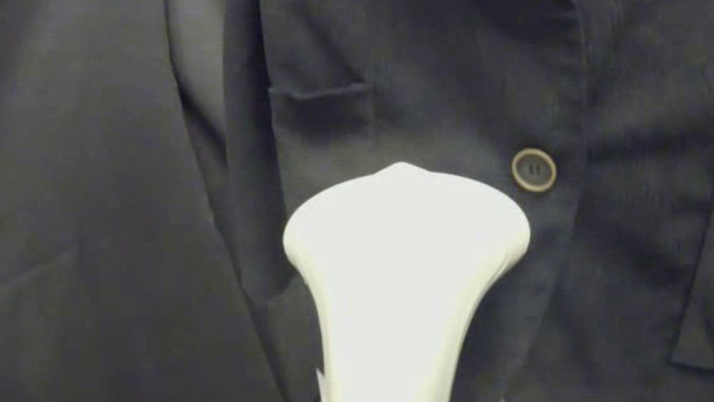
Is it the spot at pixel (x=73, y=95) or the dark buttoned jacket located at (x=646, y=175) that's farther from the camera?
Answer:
the spot at pixel (x=73, y=95)
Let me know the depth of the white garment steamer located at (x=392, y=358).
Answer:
approximately 11.3 cm
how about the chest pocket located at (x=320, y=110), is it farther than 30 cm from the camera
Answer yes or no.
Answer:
no
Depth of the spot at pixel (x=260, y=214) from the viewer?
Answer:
approximately 35.3 cm
